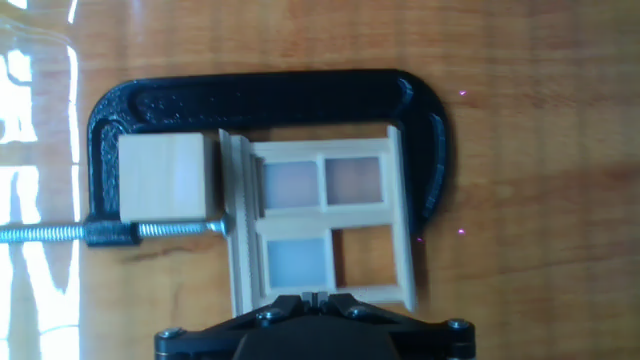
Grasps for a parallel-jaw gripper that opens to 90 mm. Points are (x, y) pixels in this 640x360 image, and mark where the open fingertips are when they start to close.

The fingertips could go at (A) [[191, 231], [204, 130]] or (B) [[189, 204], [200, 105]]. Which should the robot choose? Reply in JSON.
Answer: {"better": "A", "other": "finger_hits_object"}

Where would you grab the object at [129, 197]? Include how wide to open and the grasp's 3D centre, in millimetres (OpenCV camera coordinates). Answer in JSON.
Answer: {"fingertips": [[146, 234], [196, 129]], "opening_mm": 90, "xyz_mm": [-118, 4, 355]}

